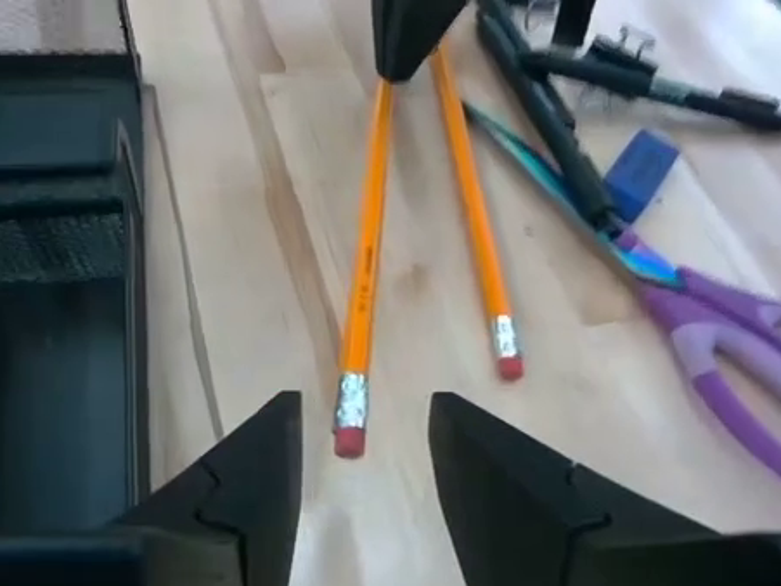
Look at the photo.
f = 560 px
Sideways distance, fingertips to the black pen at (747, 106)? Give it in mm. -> Measured sideways from the fingers, the position of the black pen at (747, 106) is 187 mm to the right.
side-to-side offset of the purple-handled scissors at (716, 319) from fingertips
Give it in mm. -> Lining my fingers up with the purple-handled scissors at (716, 319) takes a sideways move of 129 mm to the right.
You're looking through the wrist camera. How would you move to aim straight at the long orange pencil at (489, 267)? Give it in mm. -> To point right at the long orange pencil at (489, 267), I need to shift 51 mm to the right and 3 mm up.
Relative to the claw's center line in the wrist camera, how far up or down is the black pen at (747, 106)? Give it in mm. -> In the end effector frame, the vertical misalignment between the approach axis and the black pen at (747, 106) is 59 mm up.
